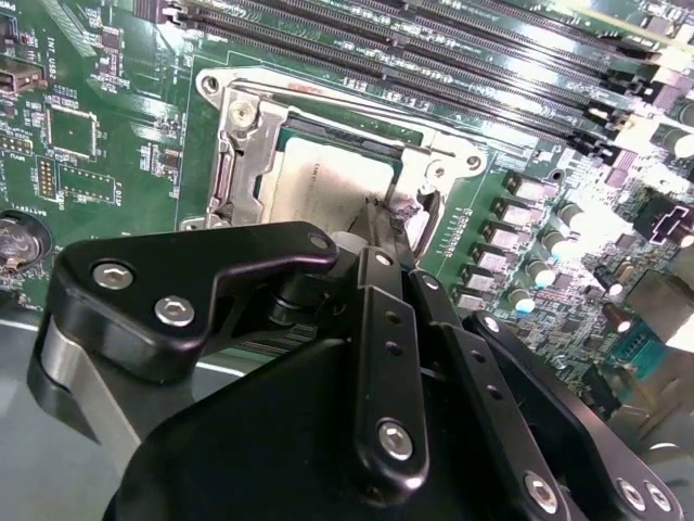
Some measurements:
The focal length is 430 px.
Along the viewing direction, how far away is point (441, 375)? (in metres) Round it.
Approx. 0.09 metres

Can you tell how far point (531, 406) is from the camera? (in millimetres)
Approx. 101 millimetres

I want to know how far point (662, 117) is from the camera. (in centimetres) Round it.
Approx. 15 centimetres

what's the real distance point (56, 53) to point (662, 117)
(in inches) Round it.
Approx. 8 inches

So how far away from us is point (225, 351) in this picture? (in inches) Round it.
Approx. 8 inches

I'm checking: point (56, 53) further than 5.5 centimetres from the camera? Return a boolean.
True

